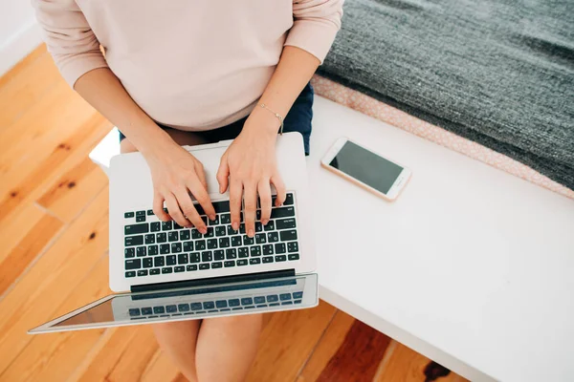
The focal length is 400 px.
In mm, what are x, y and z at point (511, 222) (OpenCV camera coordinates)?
(441, 63, 790)

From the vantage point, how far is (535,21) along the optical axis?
956 mm

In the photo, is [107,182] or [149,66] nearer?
[149,66]

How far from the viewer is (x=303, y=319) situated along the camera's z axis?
1071 millimetres

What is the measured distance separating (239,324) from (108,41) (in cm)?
53

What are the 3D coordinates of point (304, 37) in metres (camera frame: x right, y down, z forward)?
(0.03, -0.27, 0.71)

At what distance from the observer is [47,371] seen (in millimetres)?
1026

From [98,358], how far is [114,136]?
0.58 meters

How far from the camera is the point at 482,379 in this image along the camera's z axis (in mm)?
683

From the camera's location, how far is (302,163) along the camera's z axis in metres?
0.71

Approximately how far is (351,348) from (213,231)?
57 cm

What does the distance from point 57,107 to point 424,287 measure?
55.5 inches

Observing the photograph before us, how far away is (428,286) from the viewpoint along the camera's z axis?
2.37ft

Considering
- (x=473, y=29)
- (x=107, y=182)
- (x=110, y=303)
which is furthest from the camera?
(x=107, y=182)

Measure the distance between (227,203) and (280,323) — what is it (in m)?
0.51

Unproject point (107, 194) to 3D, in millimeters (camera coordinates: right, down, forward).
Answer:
(-568, 11, 1272)

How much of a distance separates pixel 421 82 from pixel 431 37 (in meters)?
0.15

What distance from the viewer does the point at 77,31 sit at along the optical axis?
0.65 meters

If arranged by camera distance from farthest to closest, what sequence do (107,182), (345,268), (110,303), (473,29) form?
(107,182) → (473,29) → (345,268) → (110,303)

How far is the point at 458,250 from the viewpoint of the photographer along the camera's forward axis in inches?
29.9

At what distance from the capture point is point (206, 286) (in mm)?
647

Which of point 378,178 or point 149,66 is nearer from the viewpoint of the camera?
point 149,66

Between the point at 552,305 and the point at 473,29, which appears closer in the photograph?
the point at 552,305
